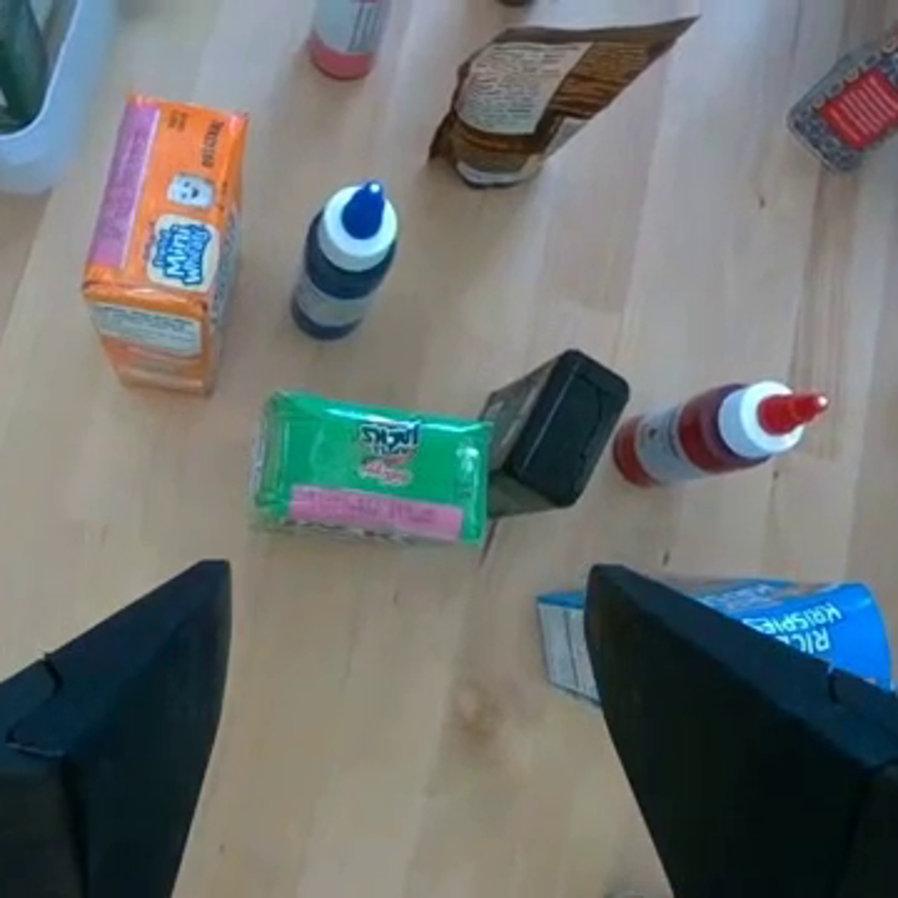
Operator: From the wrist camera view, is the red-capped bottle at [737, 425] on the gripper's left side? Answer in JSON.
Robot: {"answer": false}
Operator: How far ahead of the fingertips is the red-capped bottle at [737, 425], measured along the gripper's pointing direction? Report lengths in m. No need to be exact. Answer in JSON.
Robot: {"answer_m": 0.19}
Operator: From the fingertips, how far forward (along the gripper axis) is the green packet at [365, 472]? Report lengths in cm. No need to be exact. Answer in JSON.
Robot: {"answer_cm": 13}
